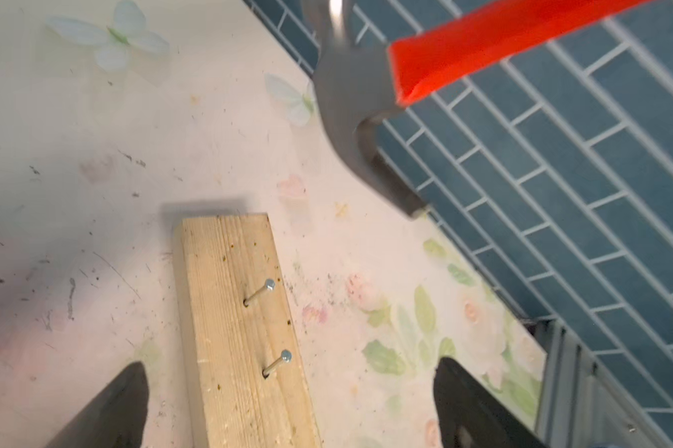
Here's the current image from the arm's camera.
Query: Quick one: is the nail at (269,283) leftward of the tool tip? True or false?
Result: true
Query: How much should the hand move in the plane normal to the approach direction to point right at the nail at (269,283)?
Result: 1.7 cm left, then 10.9 cm down
